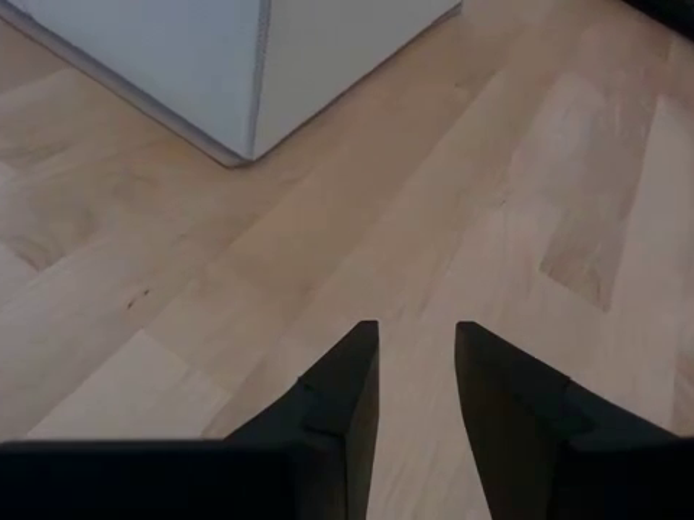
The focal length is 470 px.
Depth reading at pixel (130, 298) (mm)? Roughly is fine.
185

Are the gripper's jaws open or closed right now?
Slightly open

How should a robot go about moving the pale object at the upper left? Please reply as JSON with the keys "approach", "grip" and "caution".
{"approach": "move slowly toward an exposed edge or side", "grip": "pinch an edge gently if one can be reached, otherwise push a side", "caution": "most of it is out of view, so look at the whole object first"}

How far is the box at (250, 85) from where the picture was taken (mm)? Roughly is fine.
193

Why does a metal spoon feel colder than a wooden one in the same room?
Metal conducts heat away from your hand faster than wood does.

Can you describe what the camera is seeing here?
The view looks down at a light wooden surface made of planks in varying tones. A pale, boxy object with a sharp corner sits at the upper left, and a bit of something dark shows at the upper right. Two dark gripper fingers reach in from the bottom edge with nothing between them.

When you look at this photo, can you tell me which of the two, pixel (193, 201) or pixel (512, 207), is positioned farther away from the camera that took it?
pixel (512, 207)

